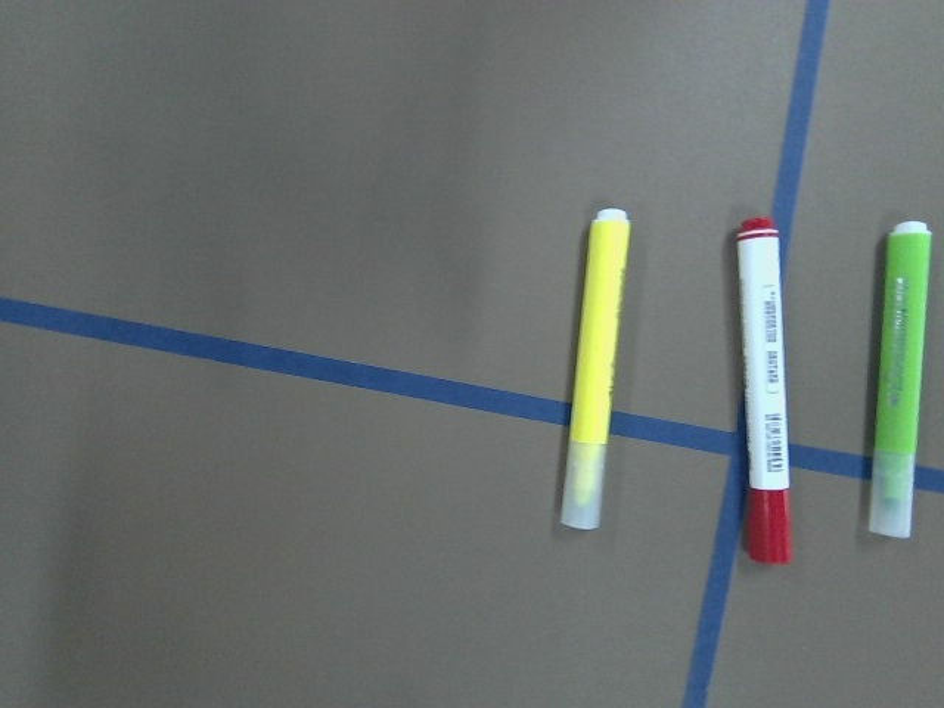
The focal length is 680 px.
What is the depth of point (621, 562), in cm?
29.3
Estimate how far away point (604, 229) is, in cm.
28.4
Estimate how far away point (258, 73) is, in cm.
29.5
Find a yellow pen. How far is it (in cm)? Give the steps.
Location: (608, 250)
Edge pixels: (579, 528), (612, 208)
Apparent size = √((612 − 579)² + (528 − 208)²) = 322 px
True size ≈ 13.4 cm
Depth = focal length × true size ÷ apparent size = 680 × 13.4 ÷ 322 = 28.3 cm
